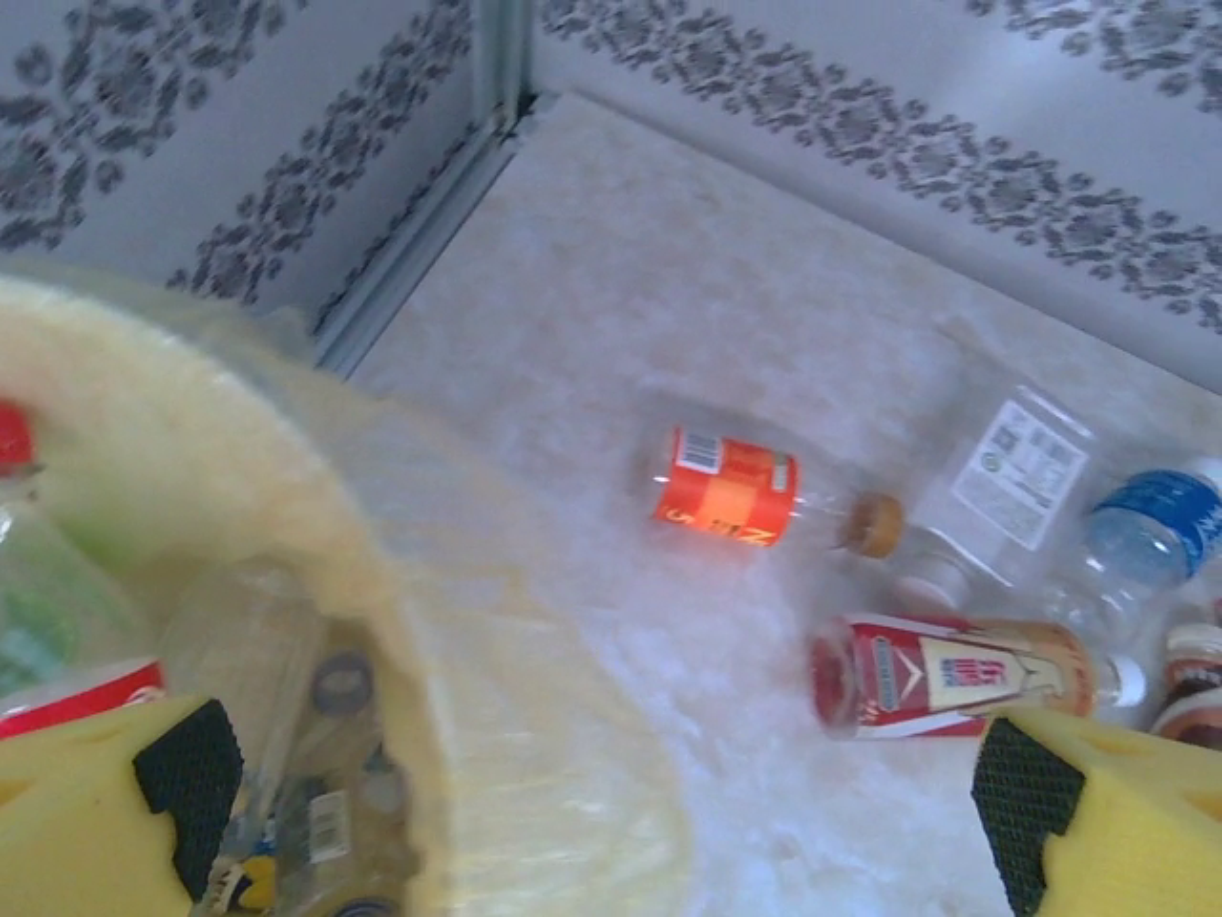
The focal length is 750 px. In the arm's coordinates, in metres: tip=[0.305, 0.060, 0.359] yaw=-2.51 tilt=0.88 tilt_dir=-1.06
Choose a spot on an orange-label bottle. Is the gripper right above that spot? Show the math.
Orange-label bottle: at (732, 488)
Going straight down, the gripper lands at: (557, 760)
Gap right in the image ~ 0.117 m
Gap up in the image ~ 0.157 m
Image right, in the arm's axes = (cos(yaw), sin(yaw)) = (cos(-2.51), sin(-2.51)) = (-0.807, -0.590)
Image up, in the arm's axes = (-sin(yaw), cos(yaw)) = (0.590, -0.807)
Move = gap right * image right + gap up * image up = 0.117 * (-0.807, -0.590) + 0.157 * (0.590, -0.807) = (-0.002, -0.196) m
Target = tip + move = (0.305, 0.060) + (-0.002, -0.196) = (0.303, -0.136) m
Length of the move = sqrt((-0.002)**2 + (-0.196)**2) = 0.196 m
Lined up (within 0.02 m)? 0.196 >= 0.02, so no
